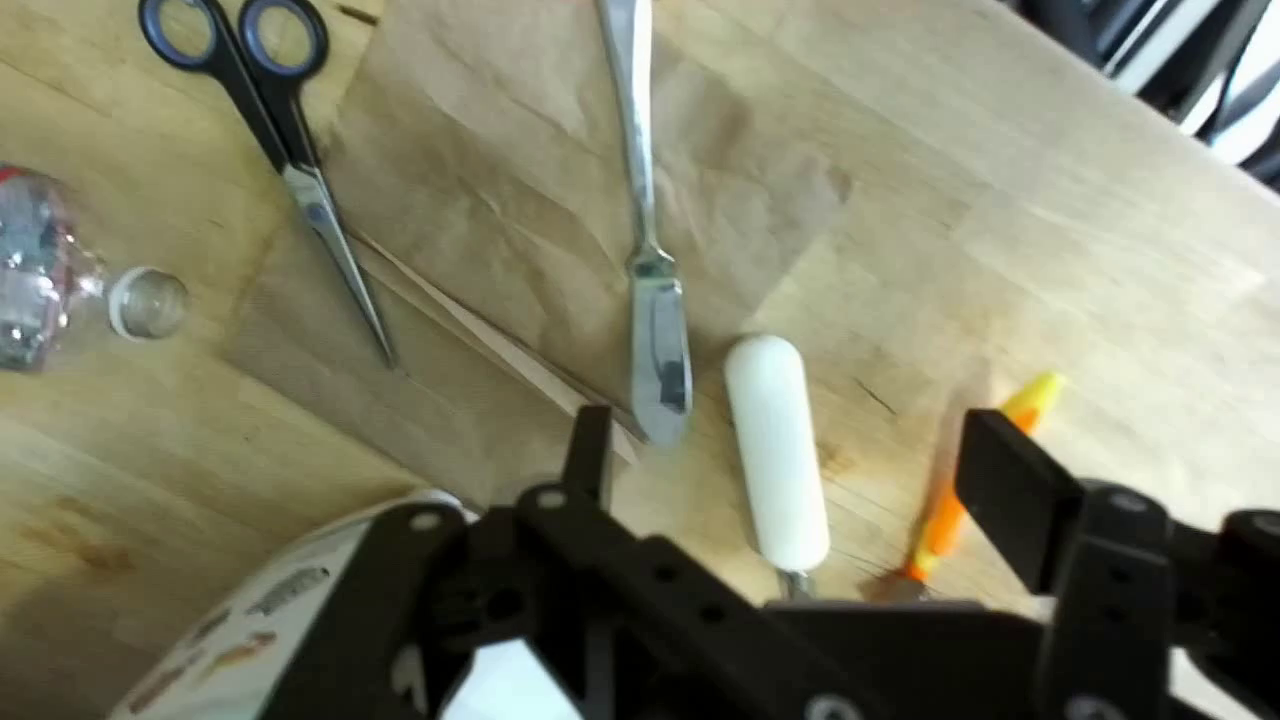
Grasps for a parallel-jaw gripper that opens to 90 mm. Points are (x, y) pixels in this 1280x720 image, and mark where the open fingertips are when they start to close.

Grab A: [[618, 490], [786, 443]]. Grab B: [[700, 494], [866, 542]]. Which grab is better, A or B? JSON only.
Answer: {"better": "B", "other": "finger_hits_object"}

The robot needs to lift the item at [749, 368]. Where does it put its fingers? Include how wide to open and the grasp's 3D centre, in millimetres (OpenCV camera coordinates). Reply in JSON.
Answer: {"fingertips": [[717, 461], [839, 443]], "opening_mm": 52, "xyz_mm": [57, 38, 311]}

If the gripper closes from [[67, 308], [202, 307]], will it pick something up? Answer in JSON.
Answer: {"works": false, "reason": "blocked"}

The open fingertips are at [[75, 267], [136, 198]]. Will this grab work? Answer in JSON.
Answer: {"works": false, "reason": "misses"}

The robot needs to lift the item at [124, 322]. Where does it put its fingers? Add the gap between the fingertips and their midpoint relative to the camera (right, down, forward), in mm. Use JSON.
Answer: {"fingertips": [[128, 204], [211, 363]], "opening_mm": 68, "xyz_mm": [-187, -30, 291]}

